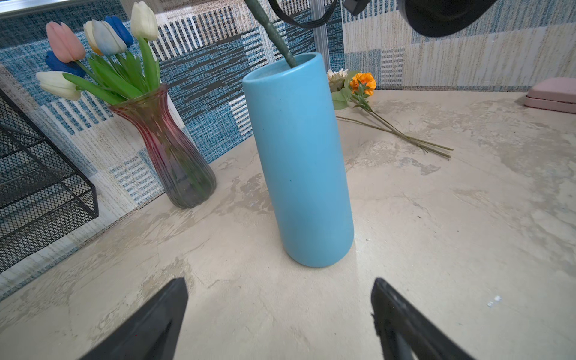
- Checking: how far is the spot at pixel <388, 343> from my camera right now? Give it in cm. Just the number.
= 8.3
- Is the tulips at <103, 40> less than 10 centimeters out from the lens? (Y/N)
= N
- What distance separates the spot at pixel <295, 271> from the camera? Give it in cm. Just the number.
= 26.1
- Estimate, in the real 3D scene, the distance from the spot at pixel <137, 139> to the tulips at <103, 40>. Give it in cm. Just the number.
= 23.9
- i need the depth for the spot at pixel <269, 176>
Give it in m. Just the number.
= 0.201
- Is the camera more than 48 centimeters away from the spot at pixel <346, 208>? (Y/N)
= N
